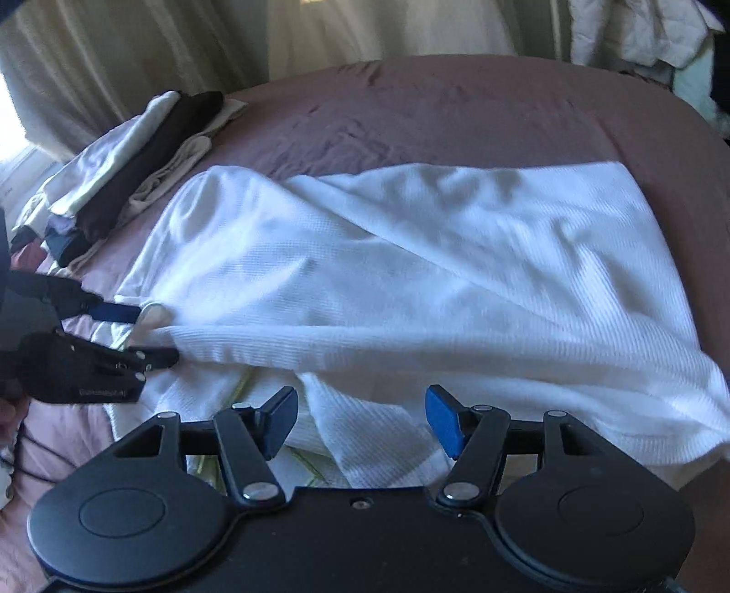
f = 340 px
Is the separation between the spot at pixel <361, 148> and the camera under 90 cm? yes
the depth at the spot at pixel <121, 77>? Looks like 73.3 cm.
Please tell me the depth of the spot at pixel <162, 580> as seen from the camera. Close to 3.2 cm.
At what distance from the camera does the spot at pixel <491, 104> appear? Around 38.0 cm.
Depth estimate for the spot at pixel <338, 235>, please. I'd say 25.6 cm.
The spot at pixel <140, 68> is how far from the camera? Estimated at 79.4 cm.
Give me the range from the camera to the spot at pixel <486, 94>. Estimated at 40.3 cm.
